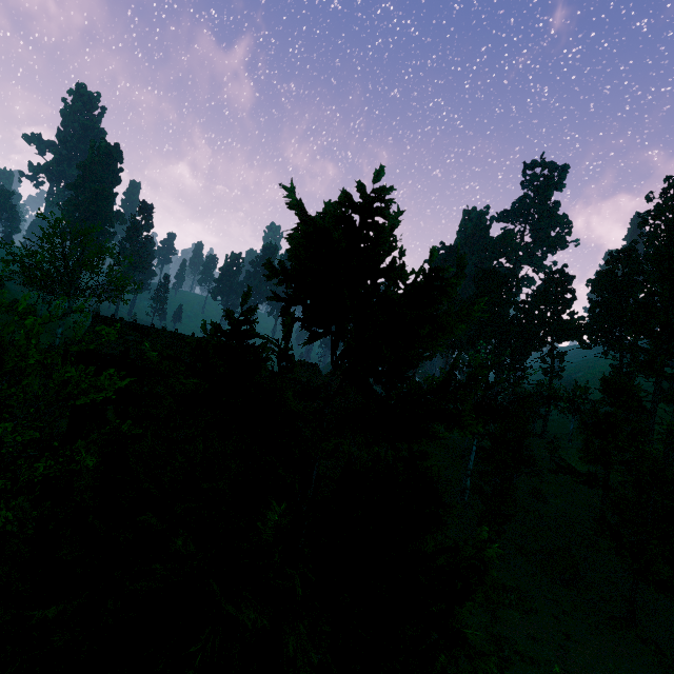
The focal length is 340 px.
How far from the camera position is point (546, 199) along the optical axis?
7781 cm

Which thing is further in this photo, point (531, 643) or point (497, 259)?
point (497, 259)

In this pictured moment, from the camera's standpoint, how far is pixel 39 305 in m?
66.1

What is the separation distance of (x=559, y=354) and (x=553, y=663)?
5000 cm

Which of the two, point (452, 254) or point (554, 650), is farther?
point (452, 254)

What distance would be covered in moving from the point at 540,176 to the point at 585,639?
85.9 metres

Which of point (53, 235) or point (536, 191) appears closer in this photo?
point (53, 235)

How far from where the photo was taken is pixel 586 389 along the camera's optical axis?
51469 mm

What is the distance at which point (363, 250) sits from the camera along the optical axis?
2.62 metres

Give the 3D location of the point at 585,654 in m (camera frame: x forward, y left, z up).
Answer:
(15.13, -11.14, -14.26)

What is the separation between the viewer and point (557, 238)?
71312mm

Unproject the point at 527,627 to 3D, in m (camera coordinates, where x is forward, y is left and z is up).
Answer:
(16.08, -9.07, -13.84)

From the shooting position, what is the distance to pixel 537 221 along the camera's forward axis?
3145 inches

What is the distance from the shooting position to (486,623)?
51.5 ft

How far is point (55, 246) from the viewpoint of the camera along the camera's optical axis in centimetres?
3562

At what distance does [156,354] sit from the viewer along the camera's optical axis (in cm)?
246

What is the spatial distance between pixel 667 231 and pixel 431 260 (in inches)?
2344

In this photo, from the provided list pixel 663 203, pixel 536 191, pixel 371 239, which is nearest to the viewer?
pixel 371 239

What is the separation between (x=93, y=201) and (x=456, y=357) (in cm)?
10040

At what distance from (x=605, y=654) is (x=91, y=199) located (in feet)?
344

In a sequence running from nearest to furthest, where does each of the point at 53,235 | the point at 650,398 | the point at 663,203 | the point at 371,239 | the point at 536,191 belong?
the point at 371,239 → the point at 53,235 → the point at 663,203 → the point at 650,398 → the point at 536,191

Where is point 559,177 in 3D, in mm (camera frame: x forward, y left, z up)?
(76062, -50273, 36011)

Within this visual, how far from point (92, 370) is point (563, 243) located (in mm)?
84878
